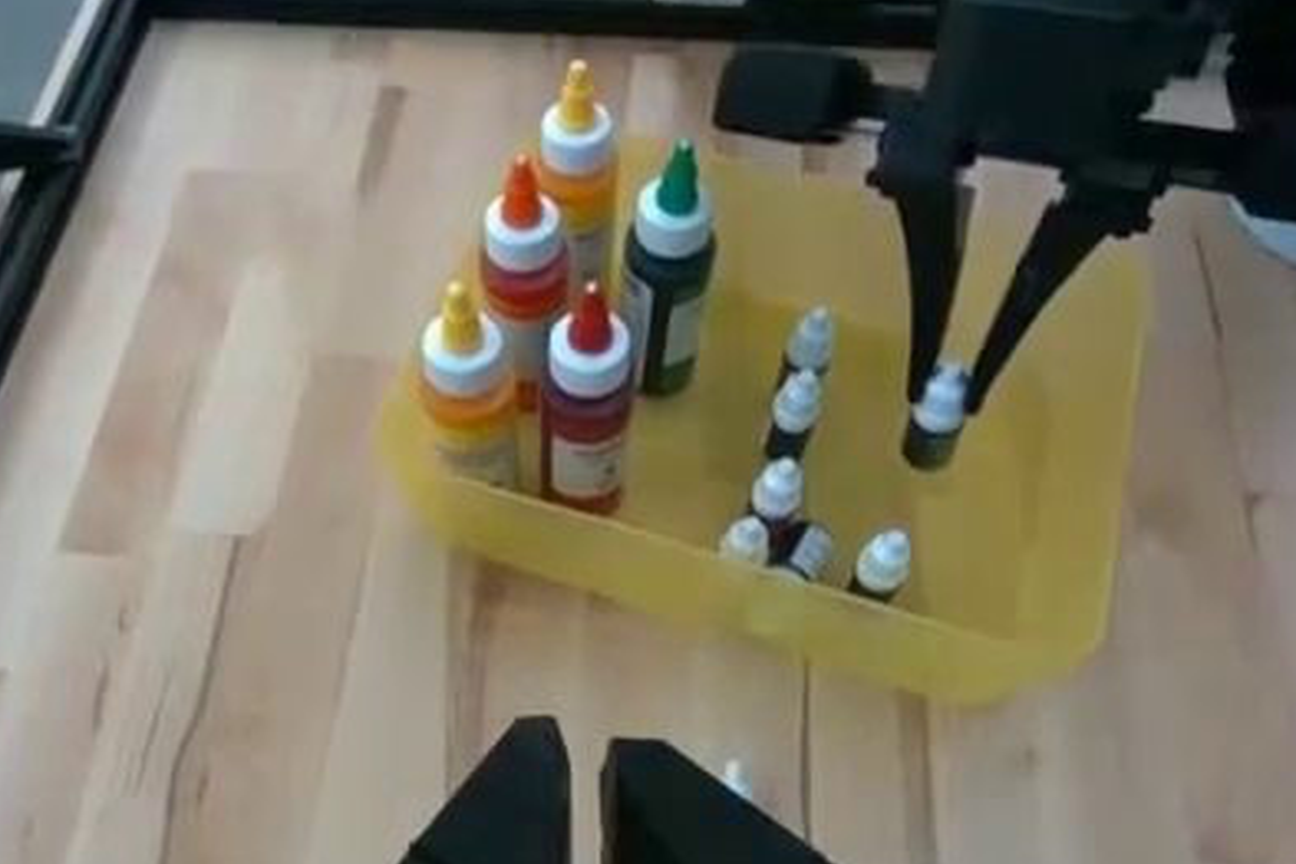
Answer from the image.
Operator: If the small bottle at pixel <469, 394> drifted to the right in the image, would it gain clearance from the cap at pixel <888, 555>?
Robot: no
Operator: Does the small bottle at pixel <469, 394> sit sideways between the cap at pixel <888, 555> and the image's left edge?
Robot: yes
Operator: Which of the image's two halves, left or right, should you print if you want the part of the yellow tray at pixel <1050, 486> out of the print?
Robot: left
